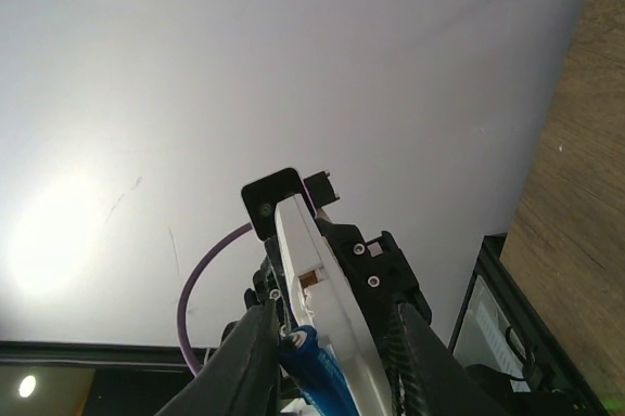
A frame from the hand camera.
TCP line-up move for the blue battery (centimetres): left: 0.9; down: 0.4
